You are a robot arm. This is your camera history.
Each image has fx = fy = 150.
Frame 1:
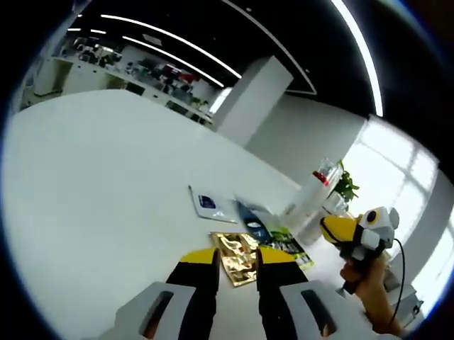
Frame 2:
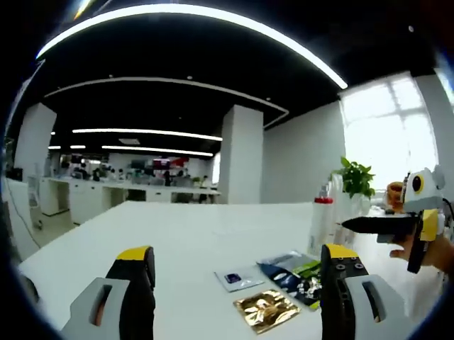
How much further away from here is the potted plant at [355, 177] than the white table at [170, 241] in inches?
15.7
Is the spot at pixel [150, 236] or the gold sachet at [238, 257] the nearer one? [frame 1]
spot at pixel [150, 236]
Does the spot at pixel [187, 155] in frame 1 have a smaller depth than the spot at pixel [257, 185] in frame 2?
Yes
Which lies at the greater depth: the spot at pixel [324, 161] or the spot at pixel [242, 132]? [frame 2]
spot at pixel [242, 132]
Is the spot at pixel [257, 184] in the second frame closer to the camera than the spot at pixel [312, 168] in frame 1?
No
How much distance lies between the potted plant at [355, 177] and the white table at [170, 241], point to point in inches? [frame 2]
39.9
